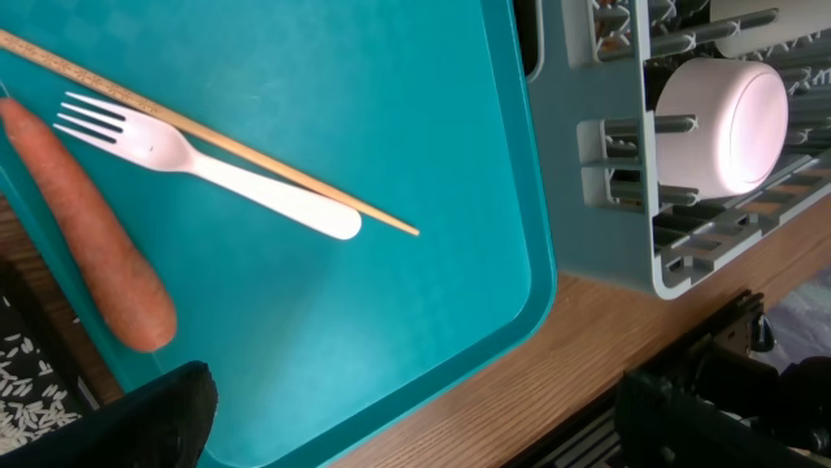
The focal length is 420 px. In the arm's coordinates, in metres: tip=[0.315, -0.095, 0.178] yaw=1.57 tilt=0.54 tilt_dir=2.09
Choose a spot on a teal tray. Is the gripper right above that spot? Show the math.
Teal tray: at (368, 89)
Spot straight below the gripper: (274, 237)
Error right in the picture ≈ 0.061 m
Error up in the picture ≈ 0.090 m
Picture right, in the arm's axes = (cos(yaw), sin(yaw)) = (cos(1.57), sin(1.57)) = (0.001, 1.000)
Picture up, in the arm's axes = (-sin(yaw), cos(yaw)) = (-1.000, 0.001)
Move = error right × picture right + error up × picture up = 0.061 × (0.001, 1.000) + 0.090 × (-1.000, 0.001) = (-0.090, 0.061) m
Goal = tip + move = (0.315, -0.095) + (-0.090, 0.061) = (0.225, -0.034) m
Length of the move = √((-0.090)² + 0.061²) = 0.109 m
Lined up (within 0.02 m)? 0.109 ≥ 0.02, so no
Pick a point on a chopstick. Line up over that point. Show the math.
Chopstick: at (21, 47)
Spot straight below the gripper: (274, 237)
Error right in the picture ≈ -0.104 m
Error up in the picture ≈ 0.096 m
Picture right, in the arm's axes = (cos(yaw), sin(yaw)) = (cos(1.57), sin(1.57)) = (0.001, 1.000)
Picture up, in the arm's axes = (-sin(yaw), cos(yaw)) = (-1.000, 0.001)
Move = error right × picture right + error up × picture up = -0.104 × (0.001, 1.000) + 0.096 × (-1.000, 0.001) = (-0.096, -0.104) m
Goal = tip + move = (0.315, -0.095) + (-0.096, -0.104) = (0.219, -0.199) m
Length of the move = √((-0.096)² + (-0.104)²) = 0.142 m
Lined up already (within 0.02 m)? 0.142 ≥ 0.02, so no
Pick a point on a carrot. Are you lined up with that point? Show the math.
Carrot: at (131, 298)
Spot straight below the gripper: (274, 237)
Error right in the picture ≈ -0.073 m
Error up in the picture ≈ -0.020 m
Picture right, in the arm's axes = (cos(yaw), sin(yaw)) = (cos(1.57), sin(1.57)) = (0.001, 1.000)
Picture up, in the arm's axes = (-sin(yaw), cos(yaw)) = (-1.000, 0.001)
Move = error right × picture right + error up × picture up = -0.073 × (0.001, 1.000) + (-0.020) × (-1.000, 0.001) = (0.020, -0.073) m
Goal = tip + move = (0.315, -0.095) + (0.020, -0.073) = (0.335, -0.168) m
Length of the move = √(0.020² + (-0.073)²) = 0.076 m
Lined up (within 0.02 m)? 0.076 ≥ 0.02, so no
